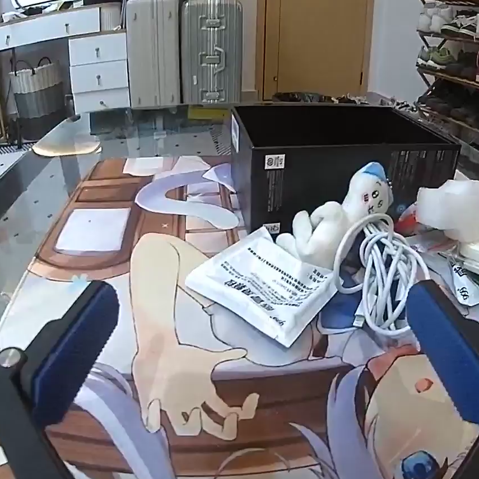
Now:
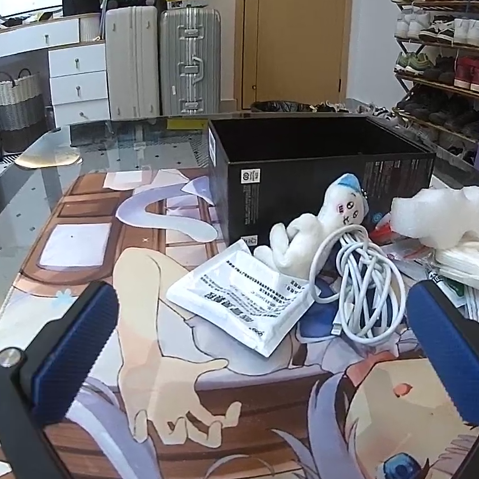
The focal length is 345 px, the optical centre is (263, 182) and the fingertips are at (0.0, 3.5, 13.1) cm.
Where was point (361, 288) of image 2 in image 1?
[385, 279]
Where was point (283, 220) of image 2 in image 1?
[306, 208]
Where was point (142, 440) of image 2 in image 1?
[154, 430]
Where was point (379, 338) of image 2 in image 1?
[402, 331]
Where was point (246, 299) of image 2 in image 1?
[267, 287]
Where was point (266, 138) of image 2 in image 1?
[289, 125]
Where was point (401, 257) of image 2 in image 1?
[425, 249]
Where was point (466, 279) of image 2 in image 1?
out of view
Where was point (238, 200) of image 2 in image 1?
[262, 187]
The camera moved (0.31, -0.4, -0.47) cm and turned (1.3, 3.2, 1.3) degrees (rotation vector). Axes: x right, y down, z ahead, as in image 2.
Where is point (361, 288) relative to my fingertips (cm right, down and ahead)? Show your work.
Same point in image 1: (385, 279)
Lens distortion: too large to triangulate
Depth ≈ 18.4 cm
Right of the camera ≈ 5.6 cm
Down from the camera ≈ 6.0 cm
Offset = (right, down, depth) − fingertips = (5.6, 6.0, 18.4) − (0.0, 3.5, 13.1) = (5.6, 2.5, 5.3) cm
Between the fingers? no
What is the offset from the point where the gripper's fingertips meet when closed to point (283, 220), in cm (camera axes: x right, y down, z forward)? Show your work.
Same point in image 1: (306, 208)
Lens distortion: small
Without the rotation = (306, 208) rotated by (-1.3, -3.2, -1.3) degrees = (287, 215)
Parallax in y = 215 − 220 = -5 px, too small to triangulate
Depth ≈ 24.8 cm
Right of the camera = (x − centre x) × depth ÷ focal length = (283 − 263) × 24.8 ÷ 345 = 1.4 cm
Down from the camera = (y − centre y) × depth ÷ focal length = (220 − 182) × 24.8 ÷ 345 = 2.7 cm
Offset = (right, down, depth) − fingertips = (1.4, 2.7, 24.8) − (0.0, 3.5, 13.1) = (1.4, -0.8, 11.7) cm
Between the fingers? no
